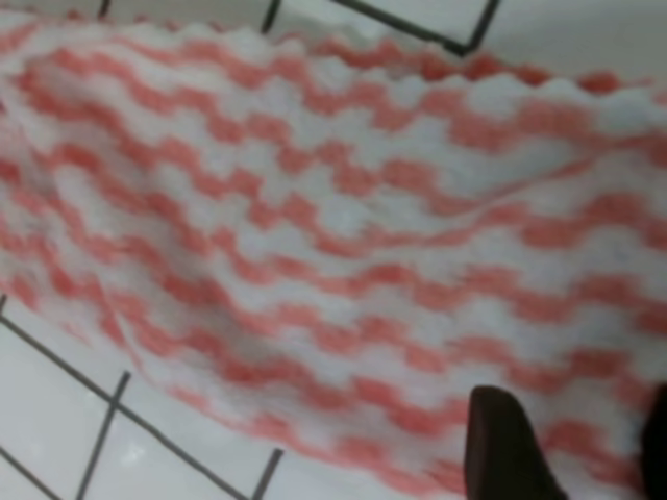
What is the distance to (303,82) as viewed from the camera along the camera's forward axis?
144mm

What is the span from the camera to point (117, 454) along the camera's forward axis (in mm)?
177

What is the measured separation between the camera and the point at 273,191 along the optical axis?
148mm

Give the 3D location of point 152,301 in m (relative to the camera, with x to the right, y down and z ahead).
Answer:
(-0.041, 0.008, 0.154)

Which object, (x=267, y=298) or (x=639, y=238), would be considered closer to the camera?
(x=639, y=238)

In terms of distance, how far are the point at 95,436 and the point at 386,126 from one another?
4.64 inches

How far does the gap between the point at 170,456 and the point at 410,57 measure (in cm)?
11.8

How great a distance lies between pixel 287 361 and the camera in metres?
0.149

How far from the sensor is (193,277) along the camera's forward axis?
0.154 meters

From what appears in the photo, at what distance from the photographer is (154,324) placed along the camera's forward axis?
6.00 inches

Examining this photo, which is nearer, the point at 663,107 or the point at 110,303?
the point at 663,107

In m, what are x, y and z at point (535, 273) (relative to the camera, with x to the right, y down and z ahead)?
(0.043, 0.001, 0.130)

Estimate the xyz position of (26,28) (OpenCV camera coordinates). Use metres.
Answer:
(-0.075, -0.061, 0.162)

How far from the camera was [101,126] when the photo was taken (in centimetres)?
15.9

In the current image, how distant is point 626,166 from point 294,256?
0.234 ft

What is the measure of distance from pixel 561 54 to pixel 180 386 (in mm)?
112

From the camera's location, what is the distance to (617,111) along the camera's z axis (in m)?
0.123

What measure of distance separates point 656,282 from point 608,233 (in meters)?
0.013

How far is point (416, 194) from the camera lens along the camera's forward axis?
13.7cm

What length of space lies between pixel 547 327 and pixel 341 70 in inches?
2.78

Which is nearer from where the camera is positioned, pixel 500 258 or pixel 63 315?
pixel 500 258
